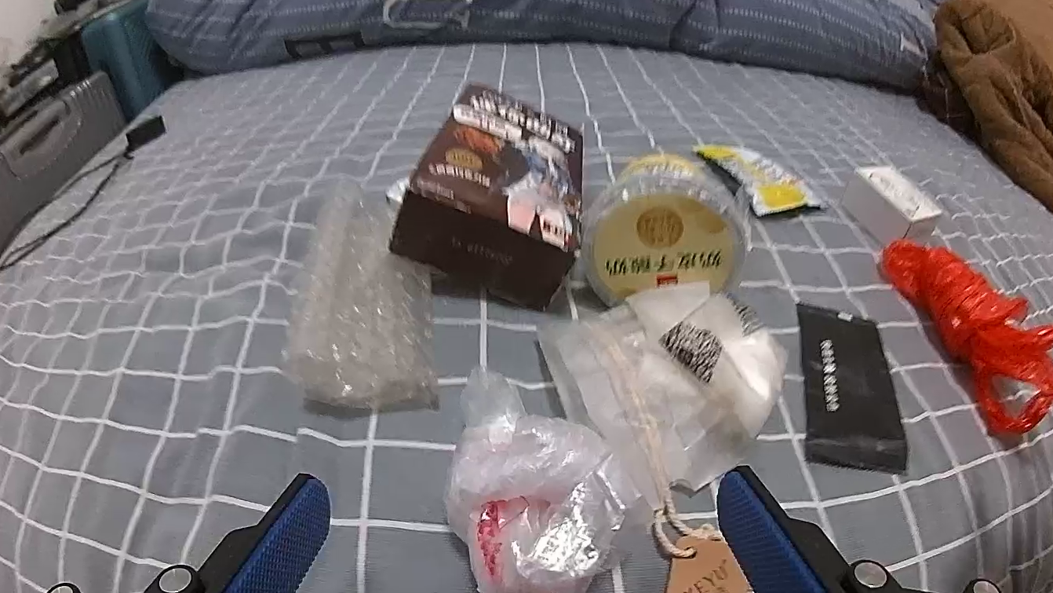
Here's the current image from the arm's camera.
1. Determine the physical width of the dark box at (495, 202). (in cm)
8.9
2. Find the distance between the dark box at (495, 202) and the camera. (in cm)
22.6
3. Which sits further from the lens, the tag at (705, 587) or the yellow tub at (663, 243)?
yellow tub
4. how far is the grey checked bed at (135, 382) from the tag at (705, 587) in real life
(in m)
0.320
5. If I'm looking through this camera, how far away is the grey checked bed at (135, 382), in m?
0.224
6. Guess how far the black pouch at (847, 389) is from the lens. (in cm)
21.7
